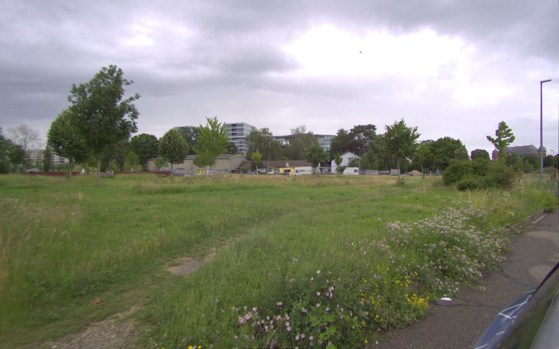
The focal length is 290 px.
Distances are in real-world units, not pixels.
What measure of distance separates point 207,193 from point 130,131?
41.9 ft

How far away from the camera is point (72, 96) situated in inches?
819

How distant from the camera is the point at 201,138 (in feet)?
101

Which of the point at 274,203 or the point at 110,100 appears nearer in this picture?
the point at 274,203

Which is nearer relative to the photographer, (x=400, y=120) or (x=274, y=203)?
(x=274, y=203)

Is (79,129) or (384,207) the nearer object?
(384,207)

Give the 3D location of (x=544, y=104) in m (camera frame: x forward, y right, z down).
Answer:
(22.06, 20.54, -4.91)

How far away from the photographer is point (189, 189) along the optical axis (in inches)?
691

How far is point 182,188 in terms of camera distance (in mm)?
17423

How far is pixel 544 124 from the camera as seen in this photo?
22.1 m

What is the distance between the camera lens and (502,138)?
24.4 m

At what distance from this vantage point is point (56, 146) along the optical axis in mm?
31179

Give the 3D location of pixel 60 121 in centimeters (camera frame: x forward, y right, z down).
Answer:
(3097, -2312, -513)

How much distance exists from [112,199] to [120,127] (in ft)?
37.5

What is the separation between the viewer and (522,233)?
712 centimetres

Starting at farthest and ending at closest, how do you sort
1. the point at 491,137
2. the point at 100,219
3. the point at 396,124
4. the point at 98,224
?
the point at 491,137 > the point at 396,124 > the point at 100,219 > the point at 98,224

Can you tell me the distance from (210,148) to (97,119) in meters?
11.9

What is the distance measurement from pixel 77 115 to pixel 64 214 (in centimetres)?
1852

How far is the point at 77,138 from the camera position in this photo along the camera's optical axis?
21.0 m

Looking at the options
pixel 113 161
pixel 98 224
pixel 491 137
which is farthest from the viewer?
pixel 113 161

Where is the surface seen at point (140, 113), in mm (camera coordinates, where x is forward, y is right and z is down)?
(24439, -11473, -4660)

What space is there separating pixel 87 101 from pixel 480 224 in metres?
24.5

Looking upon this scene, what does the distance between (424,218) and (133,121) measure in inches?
923
